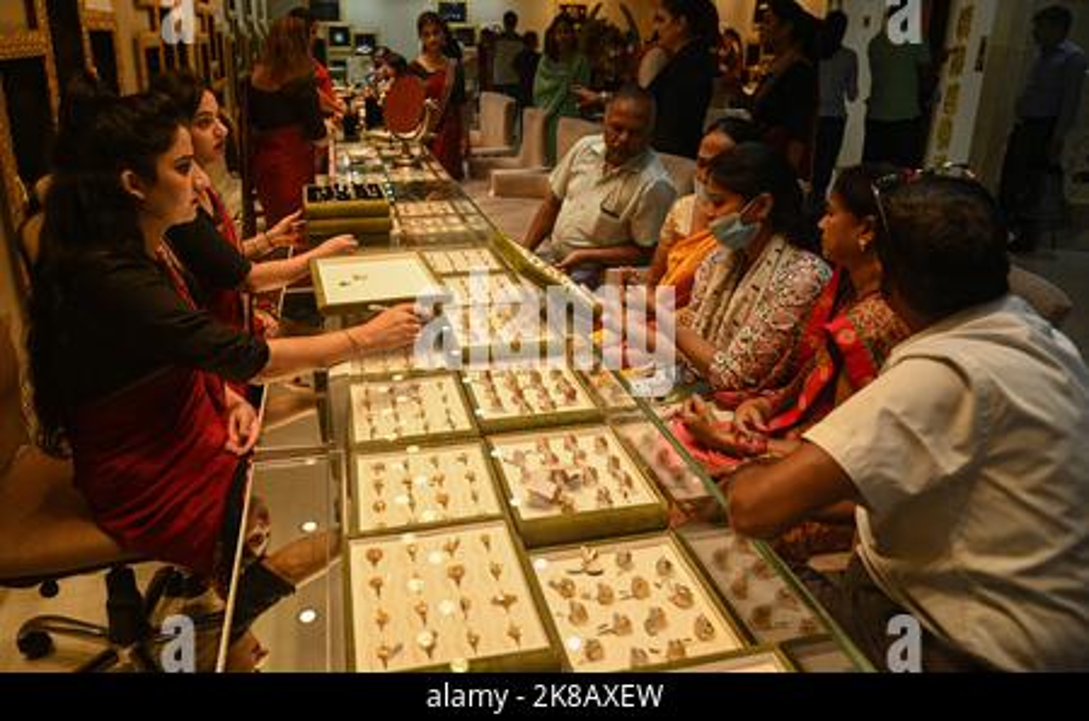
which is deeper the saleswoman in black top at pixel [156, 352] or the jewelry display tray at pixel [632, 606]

Comparing the jewelry display tray at pixel [632, 606] and the saleswoman in black top at pixel [156, 352], the more distant object is the saleswoman in black top.

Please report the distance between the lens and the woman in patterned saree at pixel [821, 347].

The woman in patterned saree at pixel [821, 347] sits 2.60 m from the camera.

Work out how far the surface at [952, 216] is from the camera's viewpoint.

The camera is separated from the surface at [952, 216] by 1.97 m.

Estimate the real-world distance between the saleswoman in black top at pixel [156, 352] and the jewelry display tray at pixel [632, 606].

The actual distance between the saleswoman in black top at pixel [156, 352] and the jewelry display tray at pixel [632, 606] is close to 1.05 m.

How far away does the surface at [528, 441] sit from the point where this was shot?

In camera coordinates, the surface at [528, 441] has a depth of 2.24 m.

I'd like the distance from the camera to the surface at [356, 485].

The distance from the camera to the surface at [356, 485] comes out to 2.09 m.

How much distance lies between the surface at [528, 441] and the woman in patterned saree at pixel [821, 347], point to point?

The distance from the surface at [528, 441] to the woman in patterned saree at pixel [821, 347] is 0.73 m.

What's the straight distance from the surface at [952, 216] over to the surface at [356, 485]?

Measured point to point, the surface at [952, 216] and the surface at [356, 485] are 1.07 m apart.

